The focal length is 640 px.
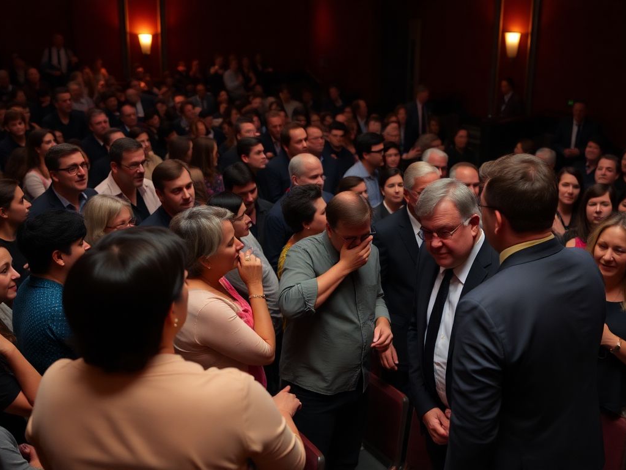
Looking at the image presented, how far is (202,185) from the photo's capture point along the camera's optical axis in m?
4.72

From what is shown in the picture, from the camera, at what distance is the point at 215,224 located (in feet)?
7.56

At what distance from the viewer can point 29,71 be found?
11764 millimetres

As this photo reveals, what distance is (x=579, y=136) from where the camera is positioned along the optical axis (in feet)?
29.9

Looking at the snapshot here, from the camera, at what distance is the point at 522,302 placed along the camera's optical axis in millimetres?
1830

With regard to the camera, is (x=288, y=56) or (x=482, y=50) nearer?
(x=482, y=50)

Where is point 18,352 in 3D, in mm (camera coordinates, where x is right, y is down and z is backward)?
(-975, 391, -2158)

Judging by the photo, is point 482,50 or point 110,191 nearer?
point 110,191

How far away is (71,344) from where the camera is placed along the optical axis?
1.49m

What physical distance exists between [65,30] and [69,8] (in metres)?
0.53

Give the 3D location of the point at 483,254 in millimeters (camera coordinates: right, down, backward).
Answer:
(685, 77, -2533)

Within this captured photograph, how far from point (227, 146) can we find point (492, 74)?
6308 mm

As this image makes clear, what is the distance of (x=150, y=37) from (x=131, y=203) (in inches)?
473

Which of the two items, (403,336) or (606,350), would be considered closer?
(606,350)

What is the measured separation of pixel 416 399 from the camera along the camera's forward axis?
253cm

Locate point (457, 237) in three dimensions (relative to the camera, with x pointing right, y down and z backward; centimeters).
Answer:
(56, 1, -244)

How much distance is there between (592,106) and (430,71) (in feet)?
14.2

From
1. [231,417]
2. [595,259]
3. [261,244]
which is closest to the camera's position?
[231,417]

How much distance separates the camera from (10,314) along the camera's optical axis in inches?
117

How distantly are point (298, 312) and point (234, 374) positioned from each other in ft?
4.03

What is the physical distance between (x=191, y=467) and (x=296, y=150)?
15.8 feet

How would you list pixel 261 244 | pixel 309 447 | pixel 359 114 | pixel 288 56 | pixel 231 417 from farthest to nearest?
pixel 288 56
pixel 359 114
pixel 261 244
pixel 309 447
pixel 231 417

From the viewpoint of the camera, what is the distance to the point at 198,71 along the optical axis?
50.8 feet
